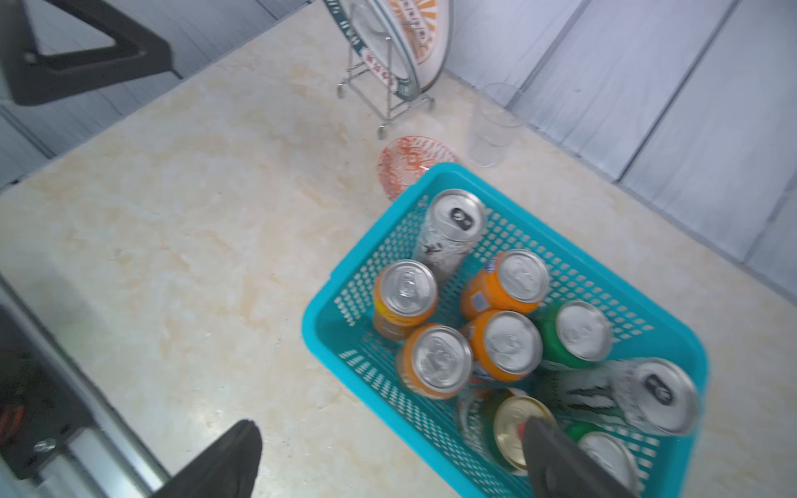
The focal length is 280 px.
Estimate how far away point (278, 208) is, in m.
0.42
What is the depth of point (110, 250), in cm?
37.8
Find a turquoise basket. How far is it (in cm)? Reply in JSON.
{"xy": [327, 301], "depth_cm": 26.7}
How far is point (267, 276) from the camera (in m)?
0.38
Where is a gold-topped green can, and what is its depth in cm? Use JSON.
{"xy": [515, 425], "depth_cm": 23.5}
